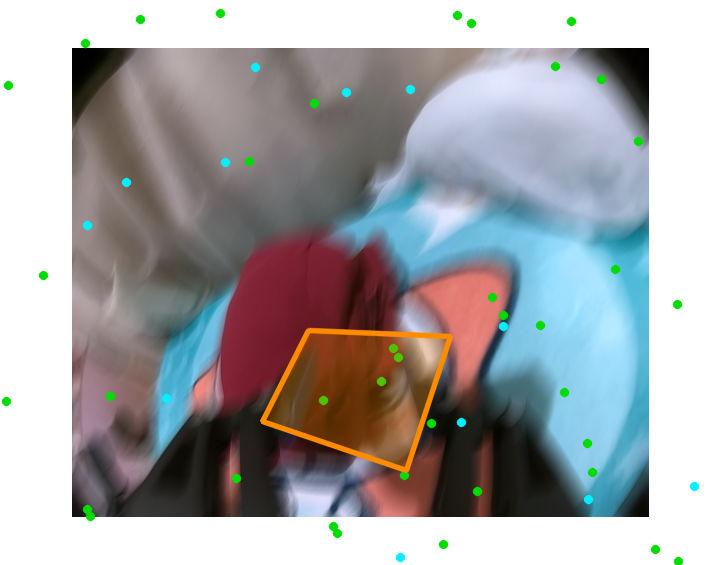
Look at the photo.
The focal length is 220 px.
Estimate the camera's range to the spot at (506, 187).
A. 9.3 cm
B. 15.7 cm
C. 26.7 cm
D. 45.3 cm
B
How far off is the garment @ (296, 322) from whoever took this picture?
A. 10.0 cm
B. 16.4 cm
B
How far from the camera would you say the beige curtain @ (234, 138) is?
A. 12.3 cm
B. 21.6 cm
B
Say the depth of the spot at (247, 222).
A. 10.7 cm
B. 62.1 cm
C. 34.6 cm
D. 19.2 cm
C
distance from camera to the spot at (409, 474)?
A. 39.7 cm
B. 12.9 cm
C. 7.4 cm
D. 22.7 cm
B
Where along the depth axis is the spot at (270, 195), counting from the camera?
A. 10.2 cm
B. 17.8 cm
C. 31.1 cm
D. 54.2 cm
C
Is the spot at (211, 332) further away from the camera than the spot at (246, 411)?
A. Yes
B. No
A
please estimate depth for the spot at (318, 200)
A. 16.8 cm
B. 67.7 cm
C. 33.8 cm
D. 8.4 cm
C
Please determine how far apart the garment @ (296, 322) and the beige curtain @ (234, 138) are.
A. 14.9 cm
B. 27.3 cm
B
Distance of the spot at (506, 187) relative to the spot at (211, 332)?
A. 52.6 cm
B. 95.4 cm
A
